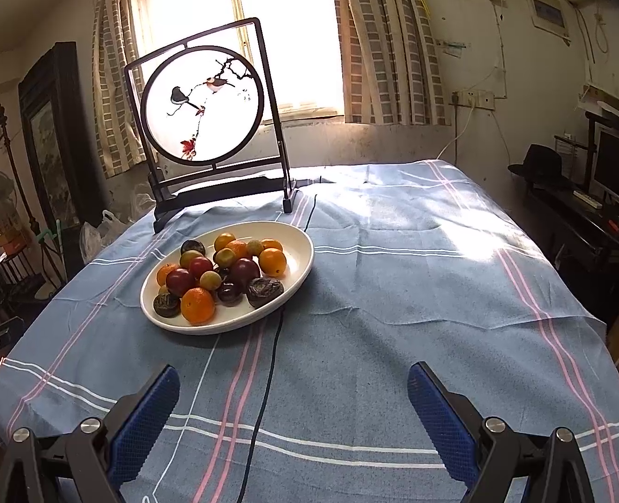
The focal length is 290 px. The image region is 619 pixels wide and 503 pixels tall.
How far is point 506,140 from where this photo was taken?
1.065 m

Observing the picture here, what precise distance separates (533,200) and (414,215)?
0.994 meters

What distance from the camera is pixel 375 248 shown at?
0.430 meters

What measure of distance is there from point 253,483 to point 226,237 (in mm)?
366

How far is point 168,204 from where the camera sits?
69.3cm

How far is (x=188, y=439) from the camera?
19.2 centimetres

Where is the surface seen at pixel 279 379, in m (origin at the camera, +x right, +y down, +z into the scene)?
(-0.028, 0.120, 0.250)

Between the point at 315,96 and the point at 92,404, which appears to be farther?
the point at 315,96

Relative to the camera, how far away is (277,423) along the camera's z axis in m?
0.206

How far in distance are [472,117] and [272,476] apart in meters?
1.438

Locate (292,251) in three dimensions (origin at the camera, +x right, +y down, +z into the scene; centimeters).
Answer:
(-2.5, -0.1, 42.6)

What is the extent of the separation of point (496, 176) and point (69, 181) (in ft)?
7.682

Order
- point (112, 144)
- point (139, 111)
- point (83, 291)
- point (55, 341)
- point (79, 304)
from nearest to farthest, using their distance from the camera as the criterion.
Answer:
point (55, 341) < point (79, 304) < point (83, 291) < point (139, 111) < point (112, 144)

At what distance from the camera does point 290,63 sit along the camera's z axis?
111.3 cm

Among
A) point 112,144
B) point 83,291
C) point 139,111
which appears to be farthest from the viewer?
point 112,144

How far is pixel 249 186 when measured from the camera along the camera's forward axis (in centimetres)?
66.3

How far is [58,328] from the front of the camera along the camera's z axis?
0.348 m

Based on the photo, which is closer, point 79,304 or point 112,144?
point 79,304

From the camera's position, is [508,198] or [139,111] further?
[508,198]

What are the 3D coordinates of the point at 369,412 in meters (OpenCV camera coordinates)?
(0.051, 0.131, 0.205)

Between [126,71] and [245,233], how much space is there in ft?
1.793

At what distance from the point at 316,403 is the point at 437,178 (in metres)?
0.641

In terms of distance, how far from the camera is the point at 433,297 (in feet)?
1.024
